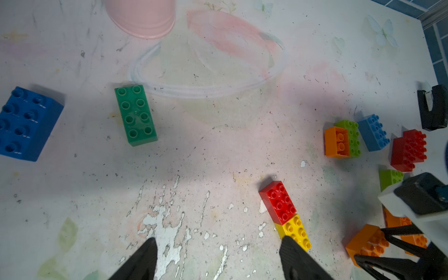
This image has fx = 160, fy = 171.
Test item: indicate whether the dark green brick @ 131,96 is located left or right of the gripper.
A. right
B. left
B.
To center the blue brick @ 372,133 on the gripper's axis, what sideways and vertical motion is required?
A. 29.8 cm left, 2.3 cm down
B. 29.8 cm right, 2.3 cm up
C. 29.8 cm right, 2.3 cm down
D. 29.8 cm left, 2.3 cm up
C.
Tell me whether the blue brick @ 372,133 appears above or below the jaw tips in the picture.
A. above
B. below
A.
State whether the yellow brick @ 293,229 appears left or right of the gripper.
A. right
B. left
A.
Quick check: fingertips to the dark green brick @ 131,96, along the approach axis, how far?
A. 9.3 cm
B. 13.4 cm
B.
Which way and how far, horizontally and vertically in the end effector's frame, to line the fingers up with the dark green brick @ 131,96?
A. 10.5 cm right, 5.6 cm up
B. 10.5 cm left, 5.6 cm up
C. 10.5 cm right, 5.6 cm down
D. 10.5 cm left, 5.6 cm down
B.
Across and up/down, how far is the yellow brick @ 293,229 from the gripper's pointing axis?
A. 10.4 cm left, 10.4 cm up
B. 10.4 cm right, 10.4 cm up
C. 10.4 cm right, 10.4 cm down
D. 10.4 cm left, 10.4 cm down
C.
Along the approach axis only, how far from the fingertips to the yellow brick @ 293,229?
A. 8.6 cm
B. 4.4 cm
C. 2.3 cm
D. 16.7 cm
A.
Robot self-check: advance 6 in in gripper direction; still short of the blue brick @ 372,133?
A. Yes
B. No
A.
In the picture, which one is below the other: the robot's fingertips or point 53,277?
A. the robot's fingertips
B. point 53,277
B.
